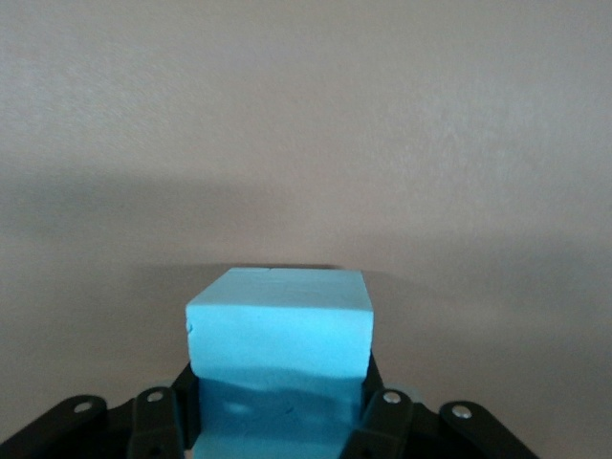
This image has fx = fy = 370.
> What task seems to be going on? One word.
Grasping
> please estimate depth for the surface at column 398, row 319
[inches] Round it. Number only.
8
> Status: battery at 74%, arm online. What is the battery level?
74%
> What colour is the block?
The block is light blue.
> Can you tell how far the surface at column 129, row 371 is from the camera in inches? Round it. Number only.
8
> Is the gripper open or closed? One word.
Closed
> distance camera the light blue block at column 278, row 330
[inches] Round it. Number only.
4
